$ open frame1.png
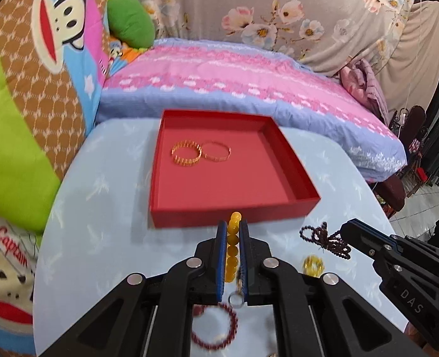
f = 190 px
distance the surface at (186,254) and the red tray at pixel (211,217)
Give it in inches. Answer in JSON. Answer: {"answer_in": 2.3}
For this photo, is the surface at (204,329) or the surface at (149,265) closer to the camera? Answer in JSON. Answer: {"answer": "surface at (204,329)"}
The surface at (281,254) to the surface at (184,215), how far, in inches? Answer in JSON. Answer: {"answer_in": 5.7}
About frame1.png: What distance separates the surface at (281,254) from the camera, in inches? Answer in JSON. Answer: {"answer_in": 9.8}
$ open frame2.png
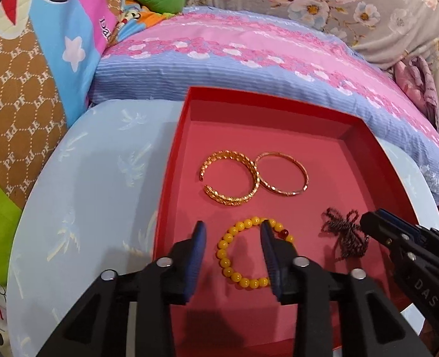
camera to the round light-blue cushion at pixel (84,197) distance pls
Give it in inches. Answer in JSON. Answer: {"answer_in": 6.1}
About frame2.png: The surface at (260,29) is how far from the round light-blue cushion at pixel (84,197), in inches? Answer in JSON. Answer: {"answer_in": 27.7}
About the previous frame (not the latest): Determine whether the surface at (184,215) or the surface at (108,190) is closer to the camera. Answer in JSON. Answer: {"answer": "surface at (184,215)"}
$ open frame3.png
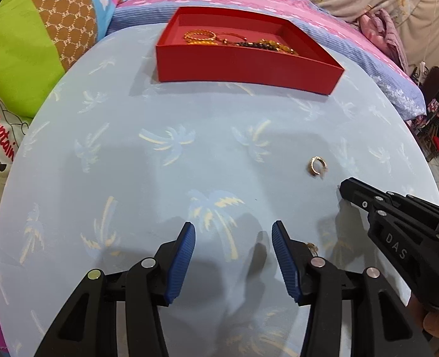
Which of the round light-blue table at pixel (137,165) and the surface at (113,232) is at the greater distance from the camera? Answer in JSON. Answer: {"answer": "round light-blue table at pixel (137,165)"}
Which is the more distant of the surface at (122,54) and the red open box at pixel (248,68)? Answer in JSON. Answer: {"answer": "surface at (122,54)"}
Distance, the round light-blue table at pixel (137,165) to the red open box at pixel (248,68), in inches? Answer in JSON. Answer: {"answer_in": 6.3}
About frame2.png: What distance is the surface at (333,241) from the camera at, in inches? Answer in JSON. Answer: {"answer_in": 6.1}
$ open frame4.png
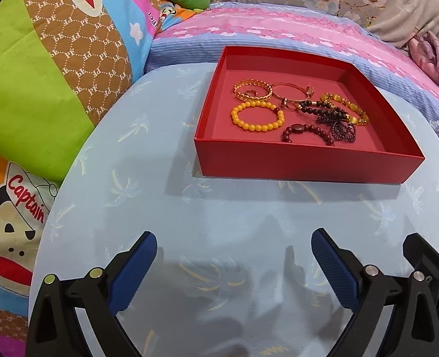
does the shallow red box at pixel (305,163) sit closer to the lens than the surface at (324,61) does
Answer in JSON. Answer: {"answer": true}
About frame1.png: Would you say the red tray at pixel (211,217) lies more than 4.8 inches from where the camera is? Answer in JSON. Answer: {"answer": true}
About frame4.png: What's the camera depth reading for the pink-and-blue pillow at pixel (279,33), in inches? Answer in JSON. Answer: {"answer_in": 14.9}
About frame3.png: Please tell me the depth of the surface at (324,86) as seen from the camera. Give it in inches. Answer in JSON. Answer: {"answer_in": 8.6}
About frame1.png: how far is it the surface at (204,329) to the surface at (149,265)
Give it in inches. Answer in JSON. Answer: {"answer_in": 4.0}
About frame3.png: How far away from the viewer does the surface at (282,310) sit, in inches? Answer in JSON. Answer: {"answer_in": 4.2}
